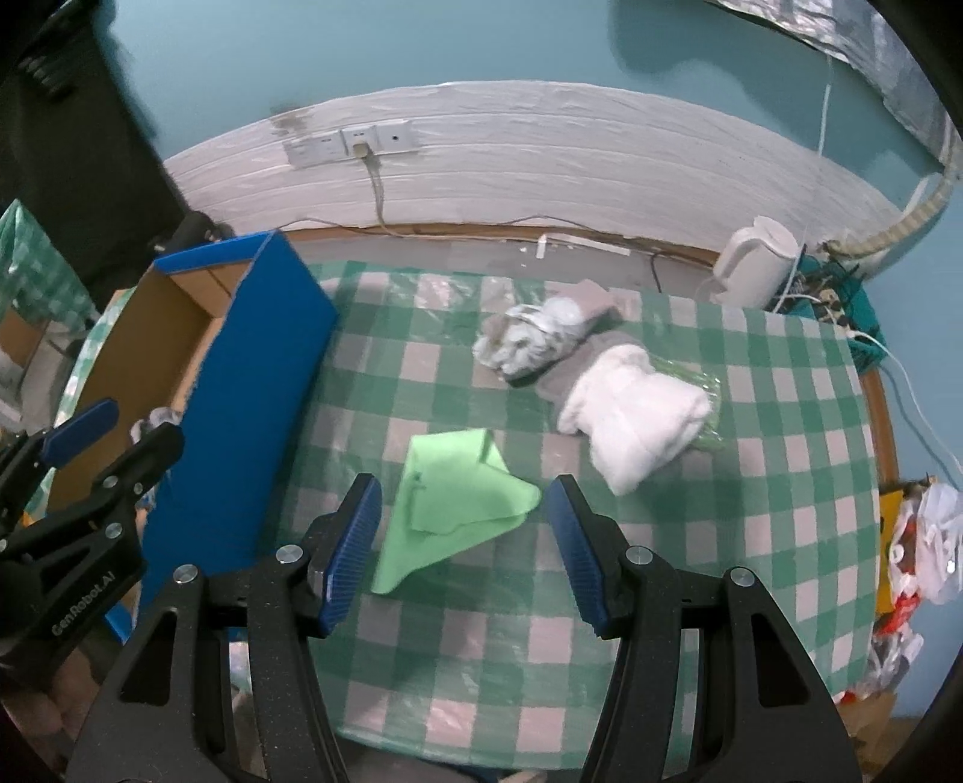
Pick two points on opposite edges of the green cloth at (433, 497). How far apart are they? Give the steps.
Actual span: about 8.6 cm
Edges: (408, 449), (461, 551)
Apparent span = sqrt((461 - 408)^2 + (551 - 449)^2) = 115 px
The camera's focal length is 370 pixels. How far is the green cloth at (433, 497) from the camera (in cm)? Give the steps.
Distance from the camera = focal length * actual span / apparent span = 370 * 8.6 / 115 = 27.7 cm
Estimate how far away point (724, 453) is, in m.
0.261
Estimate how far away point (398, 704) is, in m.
0.190
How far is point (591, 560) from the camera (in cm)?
7.7
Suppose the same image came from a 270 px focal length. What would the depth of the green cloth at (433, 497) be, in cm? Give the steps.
Distance from the camera = focal length * actual span / apparent span = 270 * 8.6 / 115 = 20.2 cm
